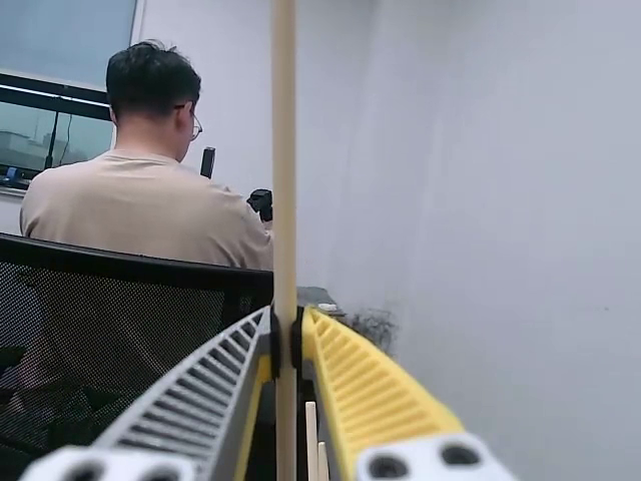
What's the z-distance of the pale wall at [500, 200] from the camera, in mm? It's about 1190 millimeters away.
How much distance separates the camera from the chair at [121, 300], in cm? About 59.0 centimeters from the camera.
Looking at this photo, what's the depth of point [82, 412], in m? Approximately 0.601 meters.
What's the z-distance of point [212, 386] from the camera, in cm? Point [212, 386] sits about 9.5 centimeters away.
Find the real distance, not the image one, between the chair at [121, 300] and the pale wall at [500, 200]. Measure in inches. ~38.1 inches
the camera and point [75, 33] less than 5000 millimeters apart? yes
